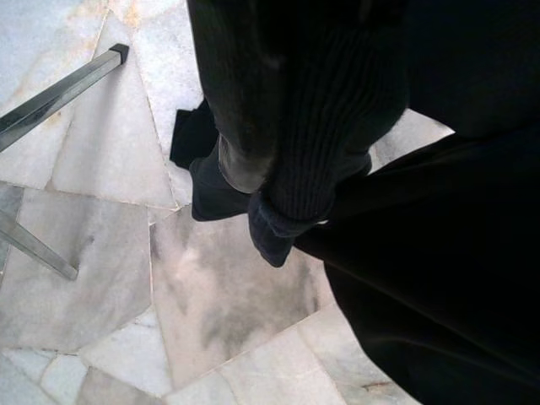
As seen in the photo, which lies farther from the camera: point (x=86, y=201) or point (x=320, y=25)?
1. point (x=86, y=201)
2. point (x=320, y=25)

1. point (x=86, y=201)

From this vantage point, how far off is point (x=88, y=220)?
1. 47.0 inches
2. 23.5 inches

2. 23.5 inches

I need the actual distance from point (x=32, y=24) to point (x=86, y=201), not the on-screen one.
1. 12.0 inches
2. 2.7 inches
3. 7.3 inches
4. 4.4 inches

1. 12.0 inches

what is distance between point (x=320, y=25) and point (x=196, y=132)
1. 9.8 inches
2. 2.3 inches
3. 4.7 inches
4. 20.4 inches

4. 20.4 inches

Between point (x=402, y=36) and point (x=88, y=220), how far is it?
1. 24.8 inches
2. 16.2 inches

1. 24.8 inches

